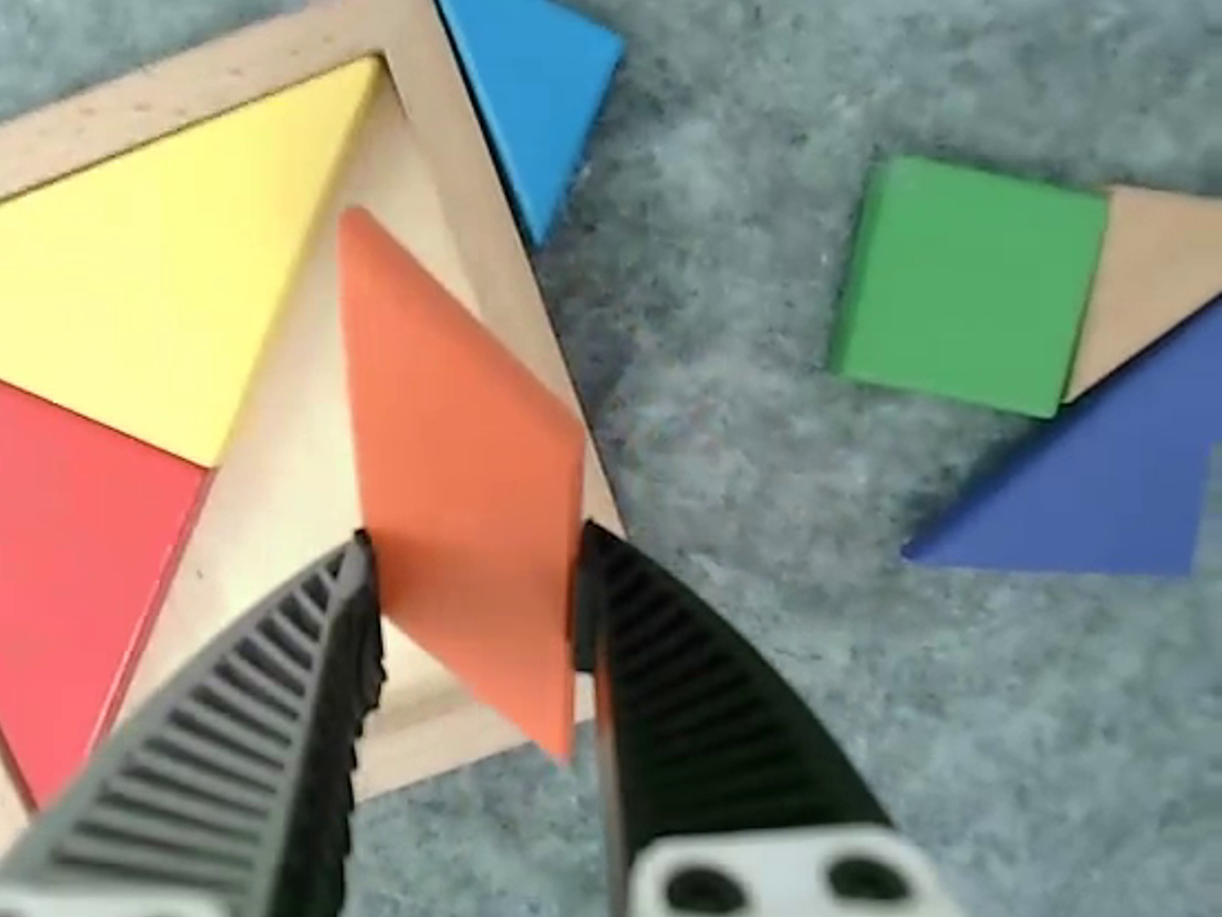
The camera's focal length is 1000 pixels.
Question: distance from camera to the tan triangle at 1156,273? Answer in centimeters. Leave out the unit.
Answer: 15.2

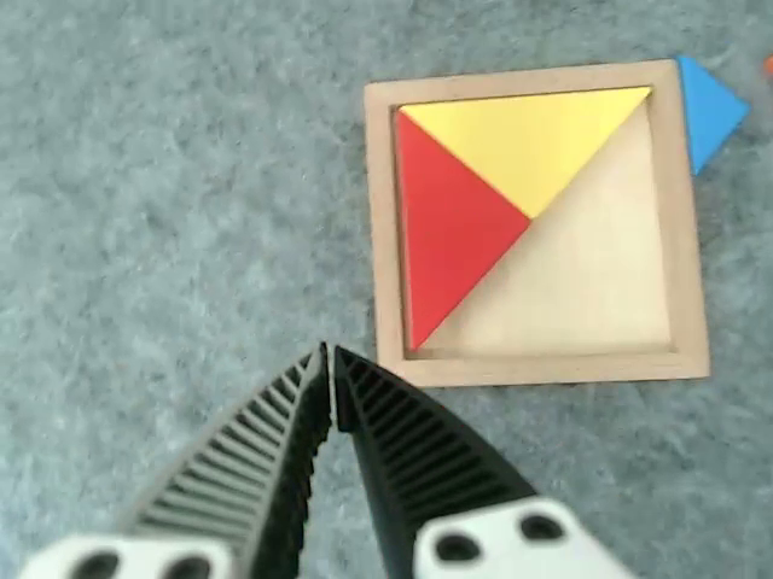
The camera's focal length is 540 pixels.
Question: distance from camera to the yellow triangle at 526,132? Answer in centimeters. Leave out the unit.
Answer: 20.1

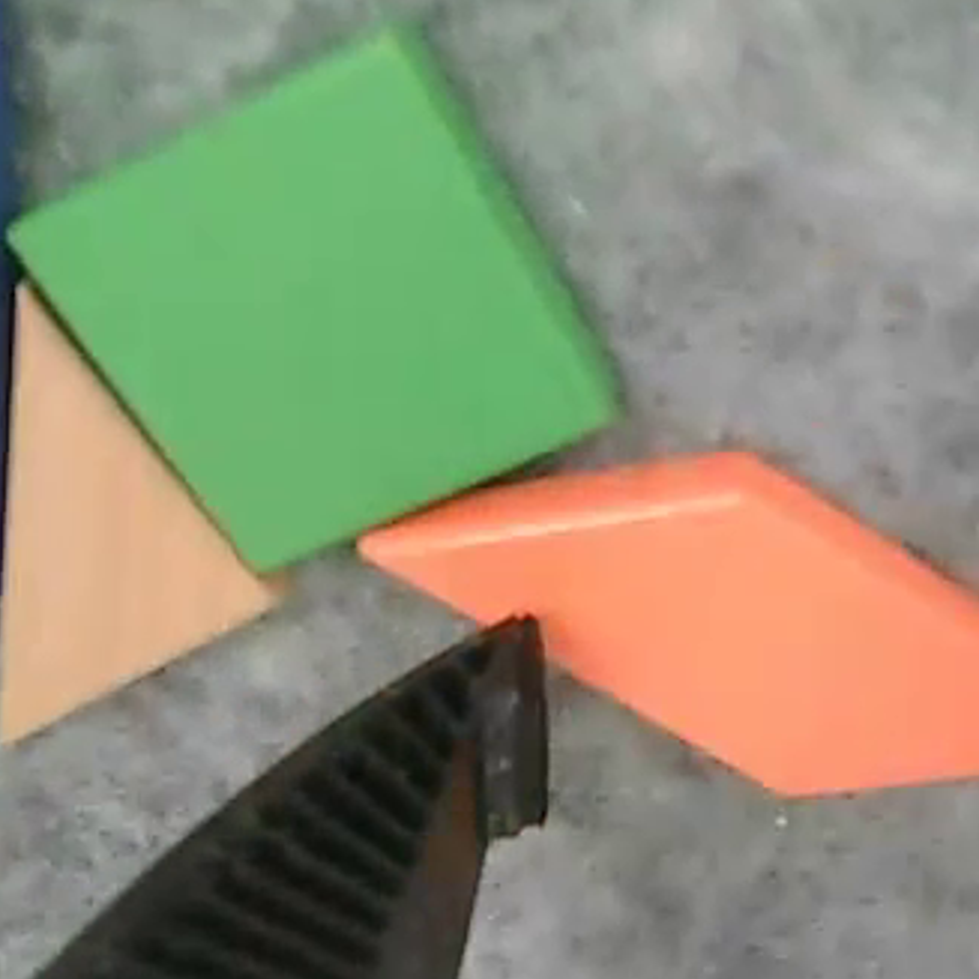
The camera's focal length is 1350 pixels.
Question: distance from camera to the small wood-coloured triangle at 97,525? Answer in centimeters. Leave out the unit.
Answer: 11.9

